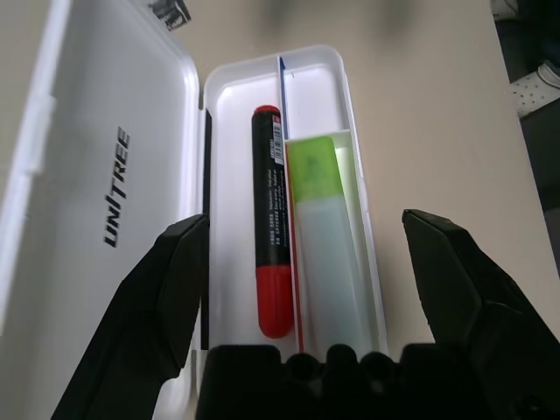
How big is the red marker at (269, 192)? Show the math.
Real size ~ 12.4 cm
Edges: (265, 105), (276, 337)
Apparent size = sqrt((276 - 265)**2 + (337 - 105)**2) = 232 px
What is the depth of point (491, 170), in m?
0.173
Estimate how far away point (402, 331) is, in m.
0.156
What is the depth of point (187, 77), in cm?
20.4
